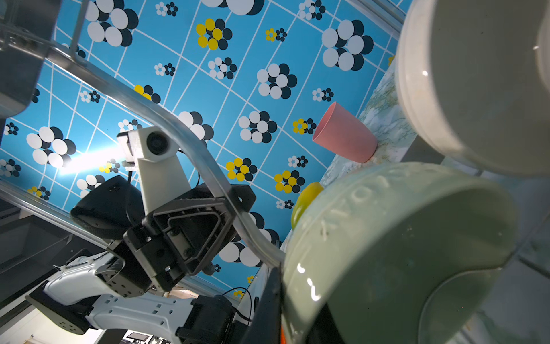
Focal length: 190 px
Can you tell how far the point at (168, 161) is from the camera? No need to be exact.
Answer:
approx. 21 centimeters
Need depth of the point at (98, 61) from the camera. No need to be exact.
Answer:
approx. 58 centimeters
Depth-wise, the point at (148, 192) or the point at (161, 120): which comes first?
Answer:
the point at (161, 120)
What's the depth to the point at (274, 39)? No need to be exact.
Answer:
approx. 56 centimeters
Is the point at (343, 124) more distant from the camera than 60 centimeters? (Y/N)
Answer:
N
